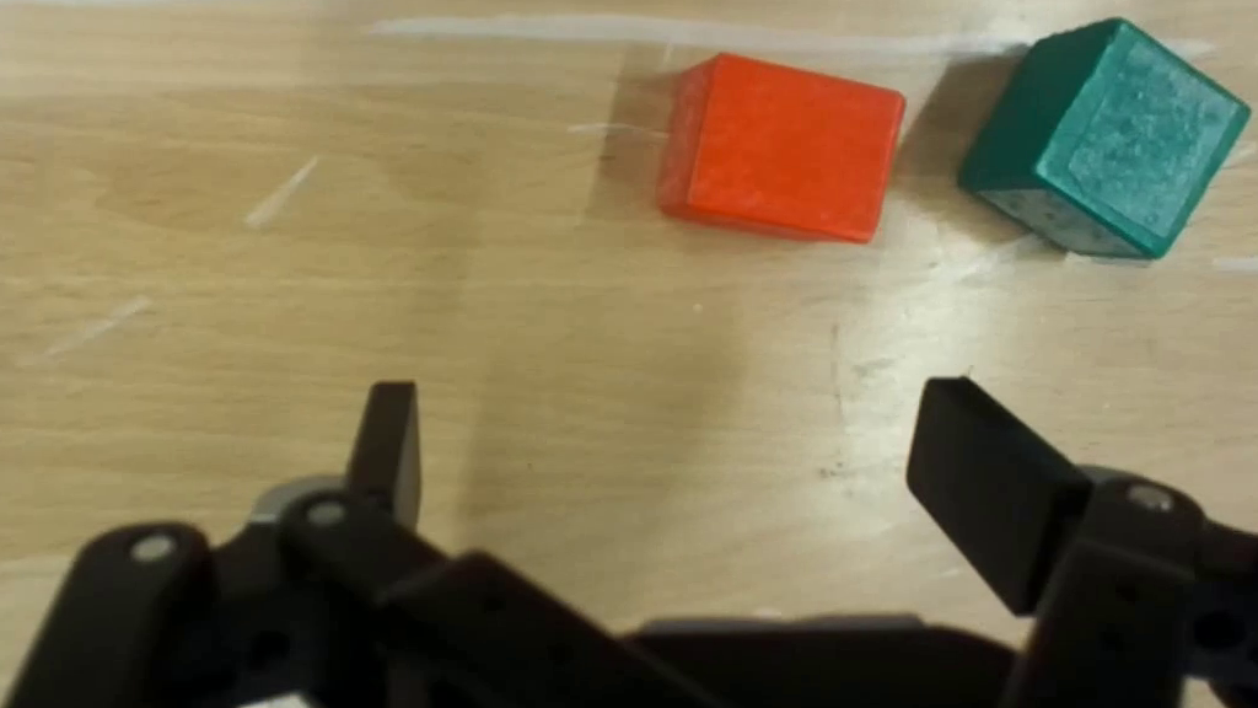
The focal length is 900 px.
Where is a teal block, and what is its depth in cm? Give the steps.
Position in the image: (1112, 141)
Endpoints: (1008, 82), (1200, 199)
Apparent span = √((1200 - 1008)² + (199 - 82)²) = 225 px
Actual span ≈ 4.3 cm
Depth = focal length · actual span / apparent span = 900 · 4.3 / 225 = 17.2 cm
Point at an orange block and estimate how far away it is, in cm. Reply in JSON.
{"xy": [795, 150], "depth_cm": 16.6}
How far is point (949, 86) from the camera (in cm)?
19.0
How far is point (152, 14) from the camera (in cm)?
17.4
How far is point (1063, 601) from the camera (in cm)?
9.0
